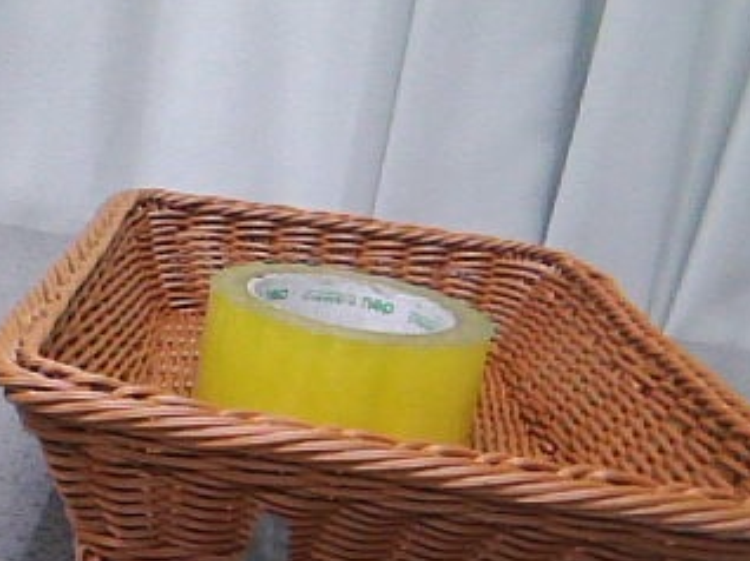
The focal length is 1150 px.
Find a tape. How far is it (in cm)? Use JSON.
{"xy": [333, 347], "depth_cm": 39.9}
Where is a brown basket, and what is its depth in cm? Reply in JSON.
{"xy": [621, 489], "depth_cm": 29.3}
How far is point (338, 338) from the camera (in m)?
0.398
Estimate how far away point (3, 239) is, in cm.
74.9
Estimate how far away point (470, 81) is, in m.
0.737
